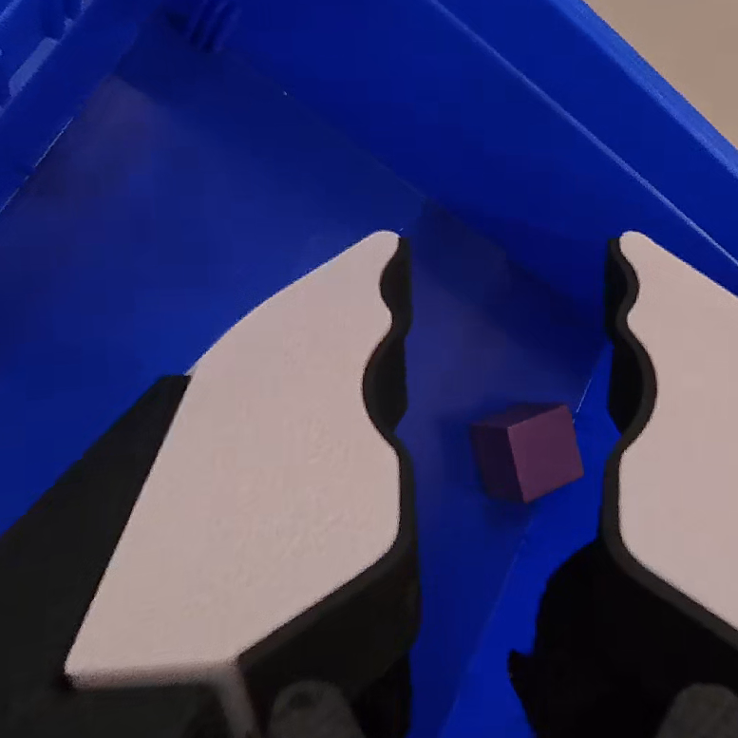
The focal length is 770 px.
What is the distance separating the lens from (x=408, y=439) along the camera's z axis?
0.250m

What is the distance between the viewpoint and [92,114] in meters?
0.216

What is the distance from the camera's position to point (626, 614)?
72 millimetres

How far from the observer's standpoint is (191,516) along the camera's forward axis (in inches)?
3.21

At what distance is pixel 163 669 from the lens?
0.069 meters

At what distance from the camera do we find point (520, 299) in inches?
10.38

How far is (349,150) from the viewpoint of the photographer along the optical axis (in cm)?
24.1

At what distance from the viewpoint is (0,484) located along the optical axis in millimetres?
212

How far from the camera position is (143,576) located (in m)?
0.076
